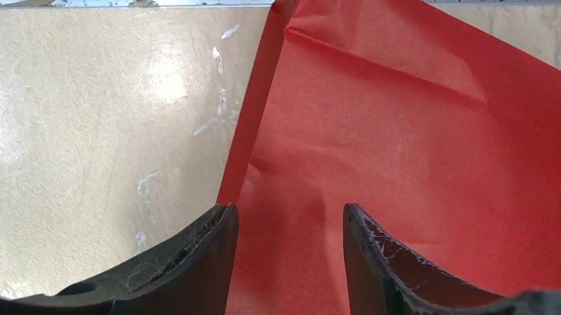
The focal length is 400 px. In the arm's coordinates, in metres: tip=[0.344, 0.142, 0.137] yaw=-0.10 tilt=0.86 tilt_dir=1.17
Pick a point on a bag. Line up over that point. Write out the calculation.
Bag: at (430, 152)
Spot straight below the gripper: (264, 194)
Gap right in the picture: about 0.088 m
Gap up in the picture: about 0.019 m
Picture right, in the arm's axes = (cos(yaw), sin(yaw)) = (cos(-0.10), sin(-0.10)) = (0.995, -0.100)
Picture up, in the arm's axes = (-sin(yaw), cos(yaw)) = (0.100, 0.995)
Move = gap right * picture right + gap up * picture up = 0.088 * (0.995, -0.100) + 0.019 * (0.100, 0.995) = (0.089, 0.010) m
Goal = tip + move = (0.344, 0.142) + (0.089, 0.010) = (0.433, 0.152) m
Distance to move = sqrt(0.089^2 + 0.010^2) = 0.090 m
Lined up before moving (within 0.02 m)? 0.090 >= 0.02, so no
